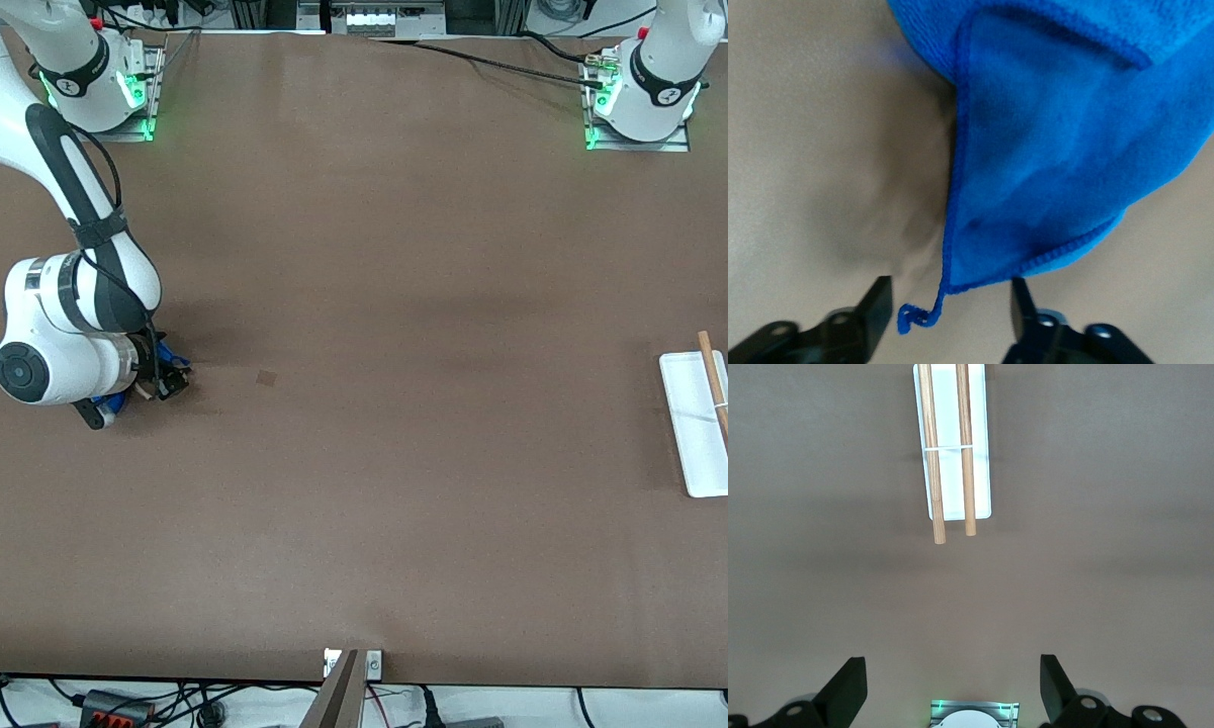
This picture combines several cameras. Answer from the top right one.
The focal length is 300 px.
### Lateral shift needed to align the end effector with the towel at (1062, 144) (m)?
right: 0.052

